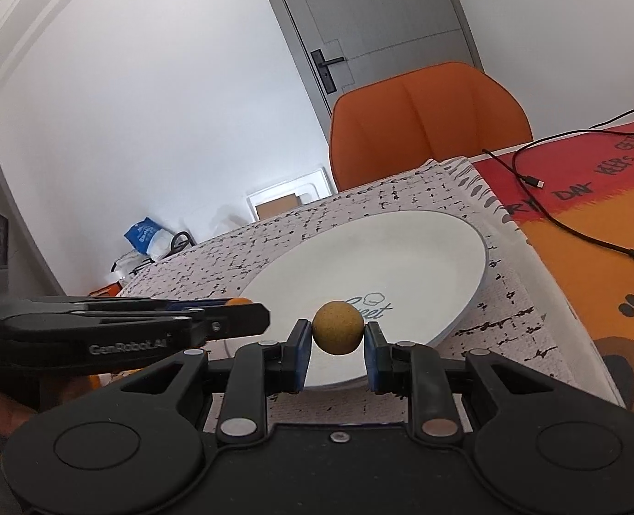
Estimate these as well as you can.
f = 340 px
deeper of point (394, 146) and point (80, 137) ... Point (80, 137).
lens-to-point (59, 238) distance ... 2268 millimeters.
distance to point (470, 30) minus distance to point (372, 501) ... 1258 millimeters.
